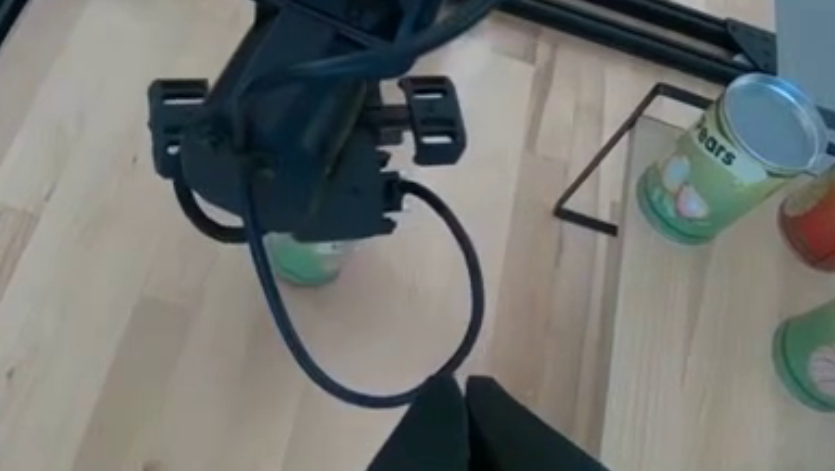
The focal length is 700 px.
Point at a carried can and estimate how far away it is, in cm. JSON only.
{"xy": [753, 144], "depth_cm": 40.5}
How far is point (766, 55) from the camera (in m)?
0.762
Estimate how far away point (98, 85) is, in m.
0.611
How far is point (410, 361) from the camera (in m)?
0.571
